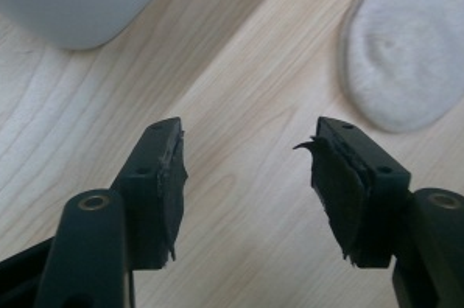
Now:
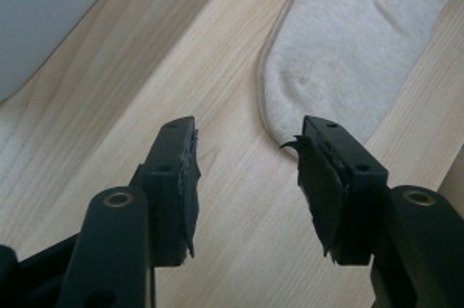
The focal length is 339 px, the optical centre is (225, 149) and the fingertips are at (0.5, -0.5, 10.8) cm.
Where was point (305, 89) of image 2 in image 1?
[390, 53]
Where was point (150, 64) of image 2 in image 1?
[236, 20]
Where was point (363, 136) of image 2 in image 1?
[444, 106]
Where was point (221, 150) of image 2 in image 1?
[299, 109]
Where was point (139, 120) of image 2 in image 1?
[222, 74]
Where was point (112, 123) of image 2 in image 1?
[197, 75]
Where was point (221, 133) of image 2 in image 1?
[300, 92]
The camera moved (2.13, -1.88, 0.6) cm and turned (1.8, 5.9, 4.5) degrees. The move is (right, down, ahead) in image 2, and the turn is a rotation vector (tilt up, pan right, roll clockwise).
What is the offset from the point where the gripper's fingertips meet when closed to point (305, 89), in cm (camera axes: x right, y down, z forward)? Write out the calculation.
Same point in image 1: (390, 53)
Lens distortion: small
Corrected for the turn = (390, 53) rotated by (-1.8, -5.9, -4.5) degrees = (340, 57)
Shift in x = 340 - 305 = 35 px
Pixels from centre = 340 - 225 = 115 px
Depth = (focal length × move right - pixels from centre × move ahead) / shift = (339 × 2.13 - 115 × 0.6) / 35 = (722.07 - 69) / 35 = 653.07 / 35 = 18.7 cm
Right of the camera = (x - centre x) × depth / focal length = (305 - 225) × 18.7 / 339 = 4.4 cm
Down from the camera = (y - centre y) × depth / focal length = (89 - 149) × 18.7 / 339 = -3.3 cm
From the fingertips = (right, down, depth) - fingertips = (4.4, -3.3, 18.7) - (0.5, -0.5, 10.8) = (3.9, -2.8, 7.9) cm
Between the fingers? no
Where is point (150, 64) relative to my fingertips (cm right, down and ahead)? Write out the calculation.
Same point in image 1: (236, 20)
Lens distortion: small
Corrected for the turn = (236, 20) rotated by (-1.8, -5.9, -4.5) degrees = (191, 33)
Shift in x = 191 - 150 = 41 px
Pixels from centre = 191 - 225 = -34 px
Depth = (focal length × move right - pixels from centre × move ahead) / shift = (339 × 2.13 - (-34) × 0.6) / 41 = (722.07 - (-20.4)) / 41 = 742.47 / 41 = 18.1 cm
Right of the camera = (x - centre x) × depth / focal length = (150 - 225) × 18.1 / 339 = -4.0 cm
Down from the camera = (y - centre y) × depth / focal length = (64 - 149) × 18.1 / 339 = -4.5 cm
From the fingertips = (right, down, depth) - fingertips = (-4.0, -4.5, 18.1) - (0.5, -0.5, 10.8) = (-4.5, -4.0, 7.3) cm
Between the fingers? no
